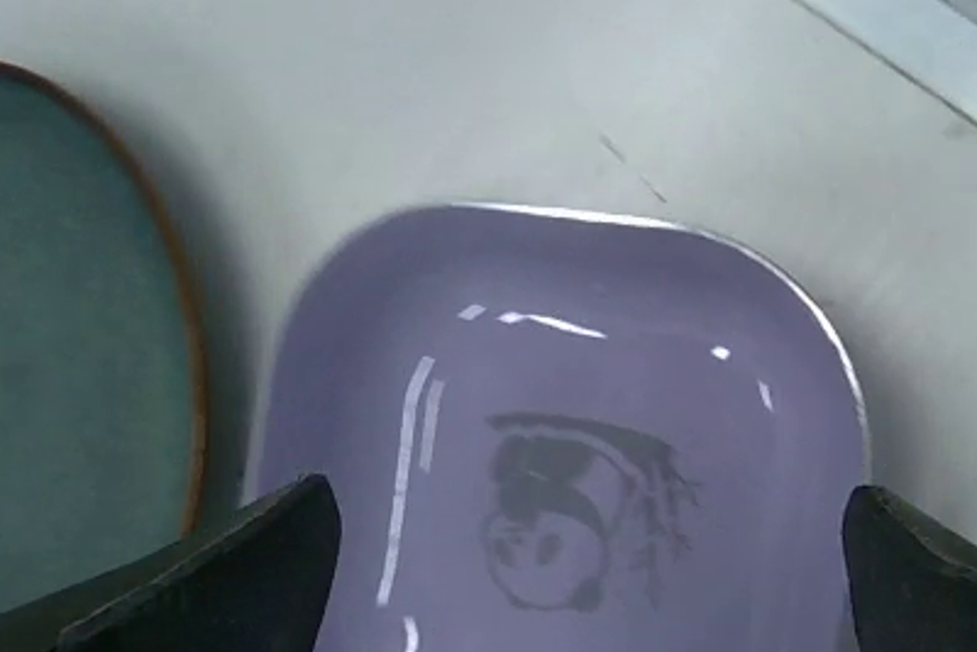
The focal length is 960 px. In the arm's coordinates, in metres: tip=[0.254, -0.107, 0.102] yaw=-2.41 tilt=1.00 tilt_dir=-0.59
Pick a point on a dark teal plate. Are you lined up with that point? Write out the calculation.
Dark teal plate: pixel (28, 394)
Spot straight below the gripper: (726, 496)
Gap right in the image ≈ -0.221 m
Gap up in the image ≈ 0.028 m
Image right, in the arm's axes = (cos(yaw), sin(yaw)) = (cos(-2.41), sin(-2.41)) = (-0.744, -0.668)
Image up, in the arm's axes = (-sin(yaw), cos(yaw)) = (0.668, -0.744)
Move = gap right × image right + gap up × image up = -0.221 × (-0.744, -0.668) + 0.028 × (0.668, -0.744) = (0.183, 0.127) m
Goal = tip + move = (0.254, -0.107) + (0.183, 0.127) = (0.437, 0.020) m
Distance to move = √(0.183² + 0.127²) = 0.223 m
Lined up (within 0.02 m)? 0.223 ≥ 0.02, so no
